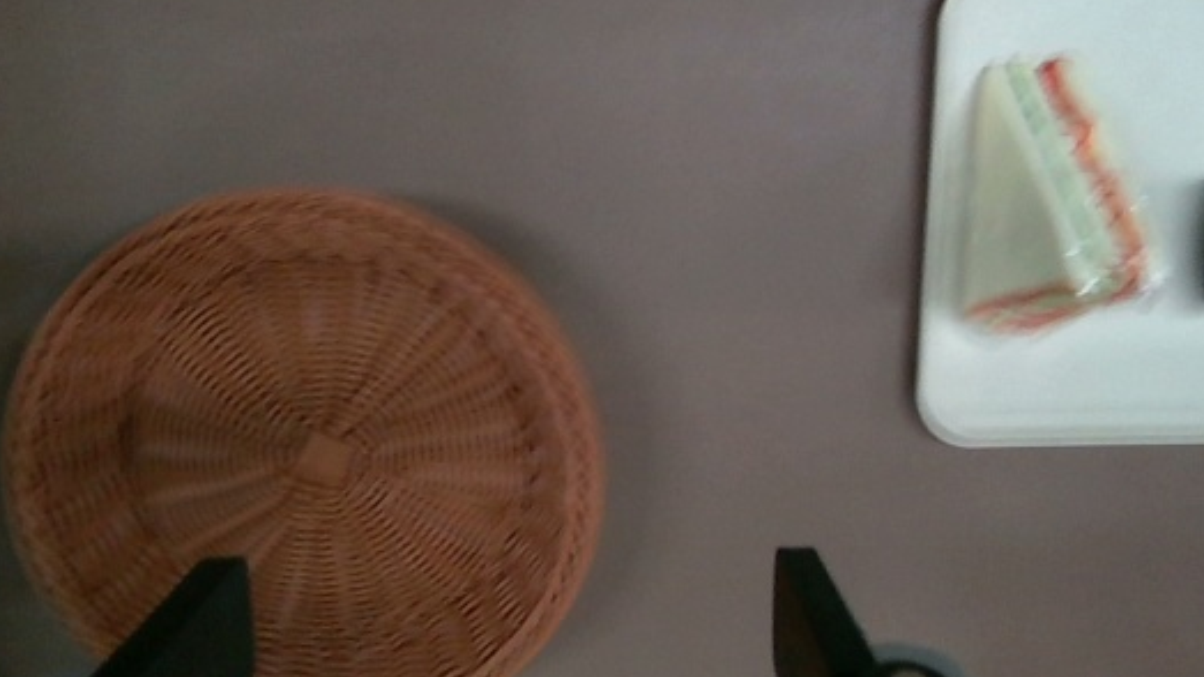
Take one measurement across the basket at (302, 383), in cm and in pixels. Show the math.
Physical size ≈ 28.9 cm
Opposite edges: (51, 312), (566, 608)
Apparent size = √((566 − 51)² + (608 − 312)²) = 594 px
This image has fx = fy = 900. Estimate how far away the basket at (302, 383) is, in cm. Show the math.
Distance = focal length × physical size / apparent size = 900 × 28.9 / 594 = 43.8 cm
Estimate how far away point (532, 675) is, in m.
0.523
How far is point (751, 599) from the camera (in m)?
0.522
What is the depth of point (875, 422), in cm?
50.9
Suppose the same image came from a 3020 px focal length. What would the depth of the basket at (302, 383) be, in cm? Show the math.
Distance = focal length × physical size / apparent size = 3020 × 28.9 / 594 = 146.9 cm
